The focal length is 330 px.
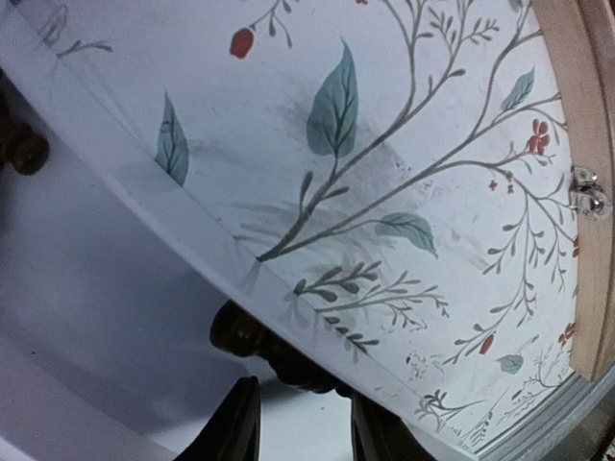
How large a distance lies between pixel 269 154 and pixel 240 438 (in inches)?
2.90

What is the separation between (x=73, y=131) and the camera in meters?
0.066

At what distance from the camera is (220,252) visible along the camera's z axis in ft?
0.272

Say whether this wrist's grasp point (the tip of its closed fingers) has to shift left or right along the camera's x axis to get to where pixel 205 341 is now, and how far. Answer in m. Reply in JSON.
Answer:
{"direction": "left", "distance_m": 0.029}

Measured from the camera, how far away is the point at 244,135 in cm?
7.9

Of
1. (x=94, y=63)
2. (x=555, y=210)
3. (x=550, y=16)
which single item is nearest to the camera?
(x=94, y=63)

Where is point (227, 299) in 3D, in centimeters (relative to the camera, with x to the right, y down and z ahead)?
(-2.1, 2.0, 8.7)

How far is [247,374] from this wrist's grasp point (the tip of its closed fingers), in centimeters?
1.9

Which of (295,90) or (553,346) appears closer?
(295,90)

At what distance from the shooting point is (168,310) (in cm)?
8.4

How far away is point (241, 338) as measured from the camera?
0.085 m

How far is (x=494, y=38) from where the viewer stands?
9.0cm

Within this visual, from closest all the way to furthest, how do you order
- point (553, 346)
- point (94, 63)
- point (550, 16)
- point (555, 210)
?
1. point (94, 63)
2. point (550, 16)
3. point (555, 210)
4. point (553, 346)

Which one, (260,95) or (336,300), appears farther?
(336,300)

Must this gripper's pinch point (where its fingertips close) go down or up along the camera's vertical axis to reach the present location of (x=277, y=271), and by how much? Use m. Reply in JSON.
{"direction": "up", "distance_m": 0.039}

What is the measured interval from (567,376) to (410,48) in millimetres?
247

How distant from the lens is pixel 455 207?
0.101 metres

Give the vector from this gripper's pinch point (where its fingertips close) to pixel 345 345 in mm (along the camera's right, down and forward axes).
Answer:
(13, -13, 8)

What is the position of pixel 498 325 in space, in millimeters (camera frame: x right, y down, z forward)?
(86, 44, 124)

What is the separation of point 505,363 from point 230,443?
141mm

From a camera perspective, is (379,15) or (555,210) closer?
(379,15)

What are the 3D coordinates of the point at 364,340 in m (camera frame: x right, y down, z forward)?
(0.020, 0.039, 0.105)

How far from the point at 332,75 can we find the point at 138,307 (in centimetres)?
8.2

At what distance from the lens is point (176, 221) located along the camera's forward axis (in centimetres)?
7.8

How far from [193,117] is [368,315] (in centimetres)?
7.9

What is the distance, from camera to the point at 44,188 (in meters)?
0.067

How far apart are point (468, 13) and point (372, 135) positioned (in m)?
0.059
